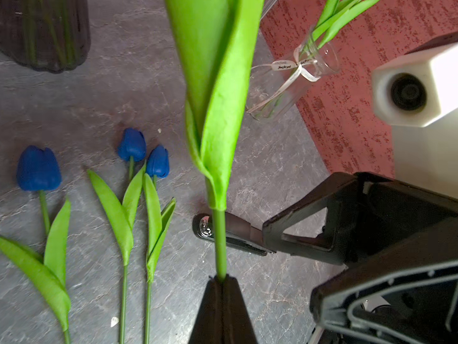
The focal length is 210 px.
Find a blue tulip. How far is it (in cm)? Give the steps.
Location: (39, 175)
Opposite edges: (39, 148), (39, 190)
Span in the image = 190 - 148 = 42 px
Real span ≈ 4.0 cm
Depth = focal length · real span / span in the image = 210 · 4.0 / 42 = 20.0 cm
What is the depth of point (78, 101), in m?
0.29
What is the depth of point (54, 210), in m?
0.24
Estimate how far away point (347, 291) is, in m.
0.09
